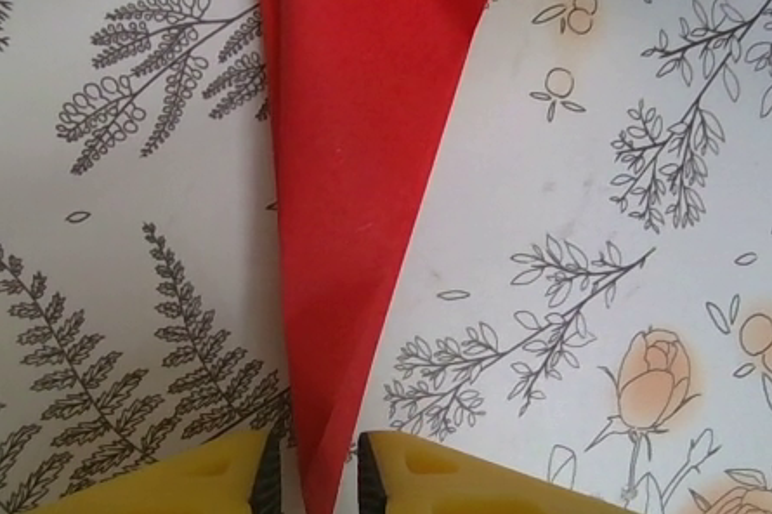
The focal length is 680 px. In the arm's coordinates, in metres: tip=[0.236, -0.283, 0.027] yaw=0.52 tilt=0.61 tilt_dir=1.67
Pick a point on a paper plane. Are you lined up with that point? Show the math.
Paper plane: at (354, 108)
Going straight down, the gripper lands at: (300, 441)
Offset right in the picture ≈ 0.010 m
Offset up in the picture ≈ 0.053 m
Picture right, in the arm's axes = (cos(yaw), sin(yaw)) = (cos(0.52), sin(0.52)) = (0.868, 0.497)
Picture up, in the arm's axes = (-sin(yaw), cos(yaw)) = (-0.497, 0.868)
Move = offset right · picture right + offset up · picture up = 0.010 · (0.868, 0.497) + 0.053 · (-0.497, 0.868) = (-0.018, 0.051) m
Goal = tip + move = (0.236, -0.283) + (-0.018, 0.051) = (0.218, -0.232) m
Length of the move = √((-0.018)² + 0.051²) = 0.054 m
Lined up (within 0.02 m)? 0.054 ≥ 0.02, so no
